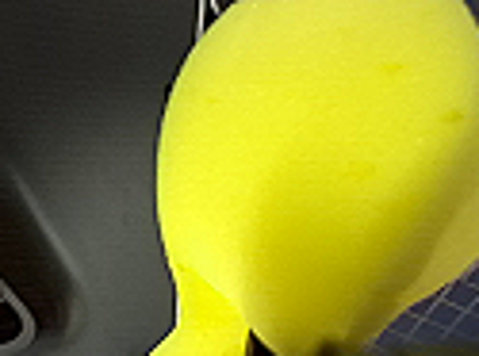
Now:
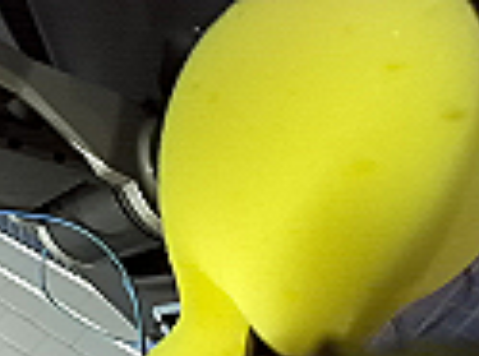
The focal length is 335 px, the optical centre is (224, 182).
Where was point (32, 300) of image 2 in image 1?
out of view
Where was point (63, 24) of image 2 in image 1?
out of view
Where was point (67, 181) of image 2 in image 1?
out of view
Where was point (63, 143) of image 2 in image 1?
out of view
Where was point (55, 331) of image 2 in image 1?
out of view
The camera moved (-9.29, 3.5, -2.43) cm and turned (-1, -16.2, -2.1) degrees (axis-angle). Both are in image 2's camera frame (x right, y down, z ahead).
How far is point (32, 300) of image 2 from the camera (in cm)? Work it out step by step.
In image 1: out of view, so can't triangulate
Estimated depth ≈ 107.6 cm
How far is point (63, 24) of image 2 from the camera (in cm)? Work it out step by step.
In image 1: out of view, so can't triangulate
Estimated depth ≈ 38.6 cm
